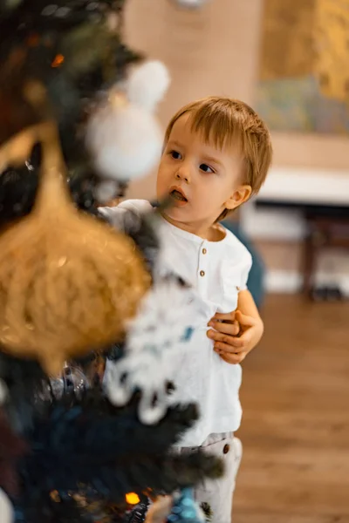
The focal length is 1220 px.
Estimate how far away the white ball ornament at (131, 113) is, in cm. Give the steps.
Edge pixels: (142, 62), (127, 181)
True size ≈ 10.4 cm
Size in the image = √((142 − 127)² + (181 − 62)²) = 120 px
Depth = focal length × true size ÷ size in the image = 1220 × 10.4 ÷ 120 = 105.7 cm
